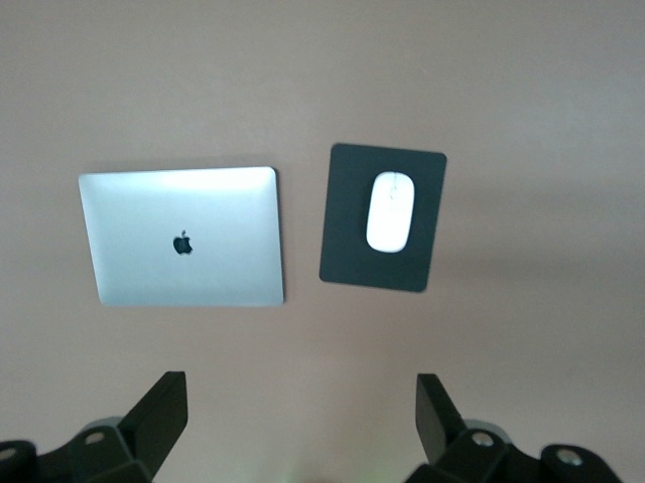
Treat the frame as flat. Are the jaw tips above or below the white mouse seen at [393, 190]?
Below
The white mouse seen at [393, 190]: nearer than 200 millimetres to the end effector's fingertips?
No
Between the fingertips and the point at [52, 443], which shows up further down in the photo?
The point at [52, 443]
